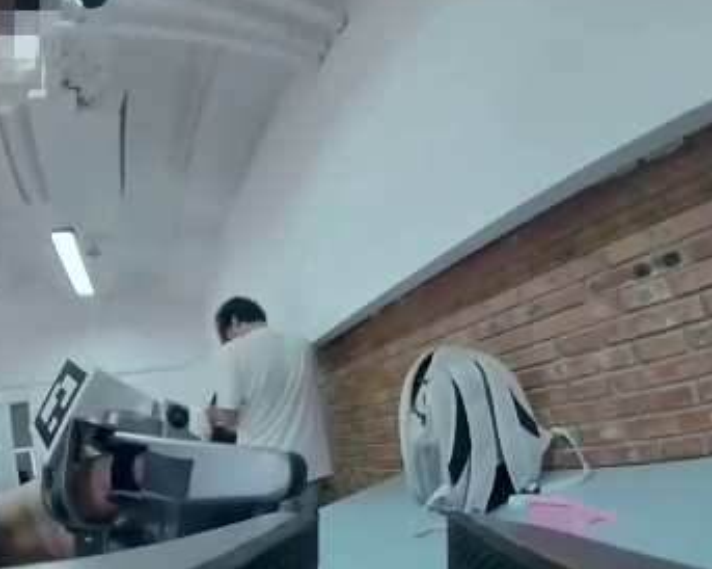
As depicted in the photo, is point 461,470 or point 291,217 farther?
point 291,217

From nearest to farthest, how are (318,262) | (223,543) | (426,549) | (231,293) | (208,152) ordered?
(223,543) → (426,549) → (318,262) → (208,152) → (231,293)

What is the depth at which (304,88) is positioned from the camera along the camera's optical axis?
70.05 inches

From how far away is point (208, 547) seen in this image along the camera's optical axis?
5.3cm

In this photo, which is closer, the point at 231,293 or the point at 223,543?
the point at 223,543

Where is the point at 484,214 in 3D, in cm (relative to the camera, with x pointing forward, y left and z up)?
(79.2, -32.7, 19.0)

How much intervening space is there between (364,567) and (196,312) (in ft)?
14.209

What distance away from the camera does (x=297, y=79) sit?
73.36 inches

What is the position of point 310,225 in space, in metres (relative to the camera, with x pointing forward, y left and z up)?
(1.586, 0.224, 0.294)

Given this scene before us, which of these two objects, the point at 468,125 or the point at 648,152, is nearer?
the point at 648,152

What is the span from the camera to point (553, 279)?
2.451 ft

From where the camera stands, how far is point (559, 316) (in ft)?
2.368

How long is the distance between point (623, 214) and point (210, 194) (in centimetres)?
295.1

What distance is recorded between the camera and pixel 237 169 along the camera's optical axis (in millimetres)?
2604

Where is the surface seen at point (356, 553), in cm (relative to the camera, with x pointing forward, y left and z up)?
(52.1, 1.2, -57.6)

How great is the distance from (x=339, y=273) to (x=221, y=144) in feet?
5.641

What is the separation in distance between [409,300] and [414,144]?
1.796 ft

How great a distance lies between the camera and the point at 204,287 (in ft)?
13.688

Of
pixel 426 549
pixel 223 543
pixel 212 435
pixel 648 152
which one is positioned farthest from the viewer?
pixel 212 435

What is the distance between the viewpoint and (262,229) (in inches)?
86.27

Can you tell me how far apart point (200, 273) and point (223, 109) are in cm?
229.2

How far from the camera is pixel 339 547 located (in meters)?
0.572

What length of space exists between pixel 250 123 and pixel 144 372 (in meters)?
3.191
